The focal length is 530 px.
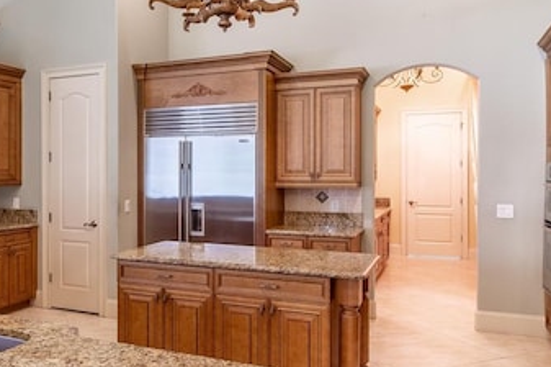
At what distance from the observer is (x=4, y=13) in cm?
558

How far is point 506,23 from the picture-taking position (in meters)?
5.11

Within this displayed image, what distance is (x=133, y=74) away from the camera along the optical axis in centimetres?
537

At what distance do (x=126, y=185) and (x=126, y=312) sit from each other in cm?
217

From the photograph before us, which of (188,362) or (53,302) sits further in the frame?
(53,302)

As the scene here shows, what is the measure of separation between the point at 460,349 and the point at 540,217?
4.52 ft

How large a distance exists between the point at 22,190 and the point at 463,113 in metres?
7.13

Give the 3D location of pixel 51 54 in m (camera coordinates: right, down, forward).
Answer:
(-2.36, -1.35, 5.39)

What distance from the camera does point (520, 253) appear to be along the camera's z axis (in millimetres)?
5034

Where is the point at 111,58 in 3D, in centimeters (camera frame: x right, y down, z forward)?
(-162, -123, 513)

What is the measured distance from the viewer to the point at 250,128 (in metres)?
5.06

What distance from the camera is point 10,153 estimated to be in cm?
536

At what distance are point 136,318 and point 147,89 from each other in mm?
2830

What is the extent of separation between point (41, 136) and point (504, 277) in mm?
4689

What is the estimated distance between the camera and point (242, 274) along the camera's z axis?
308 centimetres

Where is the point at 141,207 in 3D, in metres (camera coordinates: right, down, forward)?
(-1.40, 0.25, 5.41)

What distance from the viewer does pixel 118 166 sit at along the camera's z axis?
5.14 metres

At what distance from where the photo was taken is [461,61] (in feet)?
17.1

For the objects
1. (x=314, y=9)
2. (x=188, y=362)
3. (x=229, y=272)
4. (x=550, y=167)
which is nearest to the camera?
(x=188, y=362)

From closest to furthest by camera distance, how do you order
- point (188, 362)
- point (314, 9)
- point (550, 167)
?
point (188, 362)
point (550, 167)
point (314, 9)

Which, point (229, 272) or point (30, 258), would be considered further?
point (30, 258)

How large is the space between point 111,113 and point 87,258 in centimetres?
148

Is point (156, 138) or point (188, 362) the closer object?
point (188, 362)
